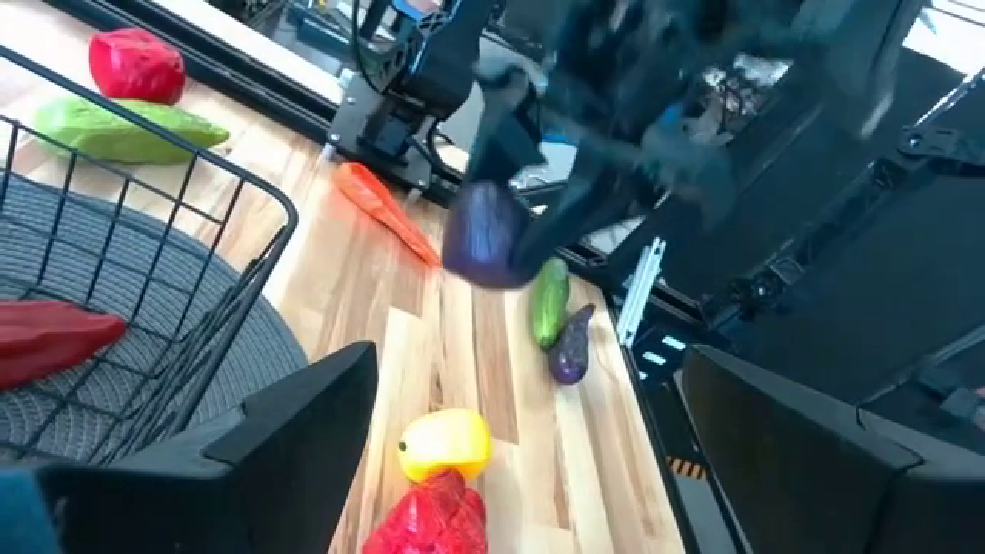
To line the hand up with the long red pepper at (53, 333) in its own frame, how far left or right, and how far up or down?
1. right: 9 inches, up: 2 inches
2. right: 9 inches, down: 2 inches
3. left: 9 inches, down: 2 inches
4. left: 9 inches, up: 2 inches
3.
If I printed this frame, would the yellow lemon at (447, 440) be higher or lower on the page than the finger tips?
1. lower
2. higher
1.
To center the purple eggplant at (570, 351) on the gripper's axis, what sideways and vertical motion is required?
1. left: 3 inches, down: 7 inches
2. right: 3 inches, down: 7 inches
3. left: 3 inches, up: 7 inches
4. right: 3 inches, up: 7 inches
2.
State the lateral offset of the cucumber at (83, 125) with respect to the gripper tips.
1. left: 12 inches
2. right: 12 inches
1.
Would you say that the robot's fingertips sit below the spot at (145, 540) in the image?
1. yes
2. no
2.
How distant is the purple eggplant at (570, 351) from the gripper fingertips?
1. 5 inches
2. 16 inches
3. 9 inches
2.
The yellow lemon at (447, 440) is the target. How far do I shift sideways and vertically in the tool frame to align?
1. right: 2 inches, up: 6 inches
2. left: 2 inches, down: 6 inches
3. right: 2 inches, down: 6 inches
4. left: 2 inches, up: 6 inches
2.
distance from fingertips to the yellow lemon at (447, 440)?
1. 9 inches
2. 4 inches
1.
